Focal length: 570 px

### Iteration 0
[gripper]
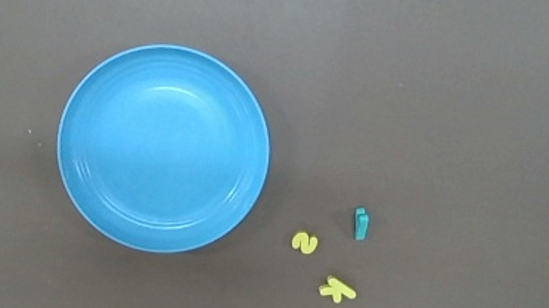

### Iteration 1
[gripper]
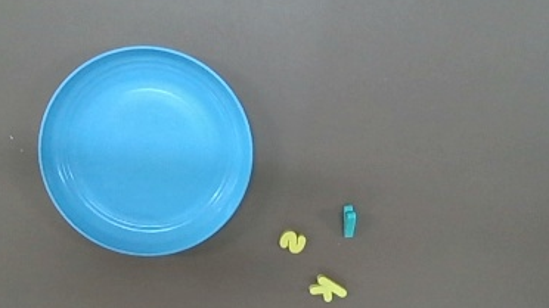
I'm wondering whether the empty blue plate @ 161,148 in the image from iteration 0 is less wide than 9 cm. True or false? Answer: false
